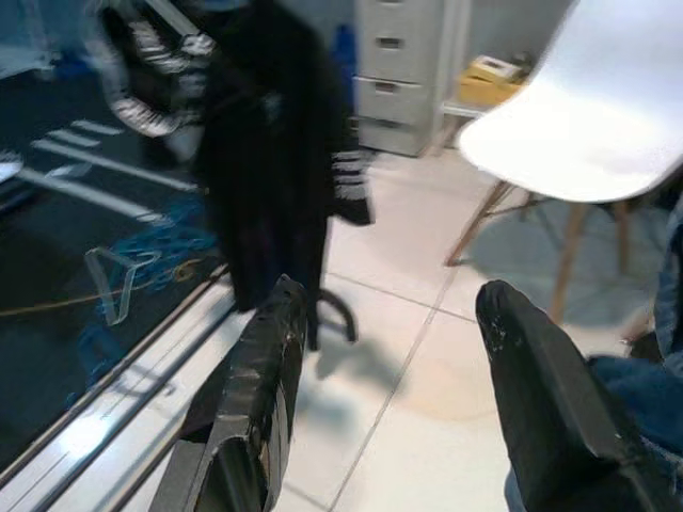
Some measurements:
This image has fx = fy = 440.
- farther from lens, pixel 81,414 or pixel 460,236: pixel 460,236
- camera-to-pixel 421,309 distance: 113 centimeters
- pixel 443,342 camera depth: 105 centimeters
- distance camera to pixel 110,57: 57 centimeters
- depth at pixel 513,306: 9 centimeters
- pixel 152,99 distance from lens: 59 centimeters
